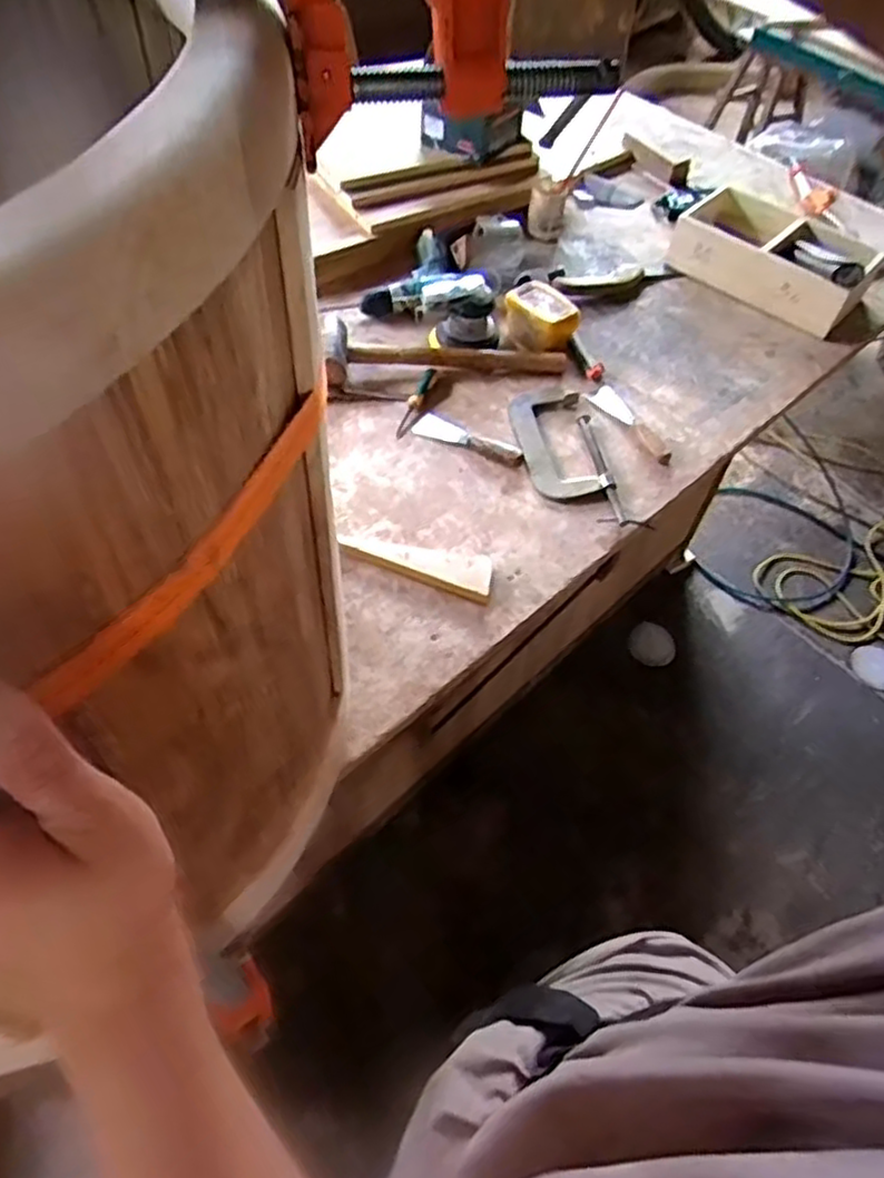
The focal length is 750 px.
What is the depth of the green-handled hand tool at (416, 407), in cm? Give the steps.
Edges: (433, 368), (398, 439)
Actual span across the line of sight ~ 11.0 cm
Apparent span = sqrt((433 - 398)**2 + (439 - 368)**2) = 79 px
Depth = focal length * actual span / apparent span = 750 * 11.0 / 79 = 104.4 cm
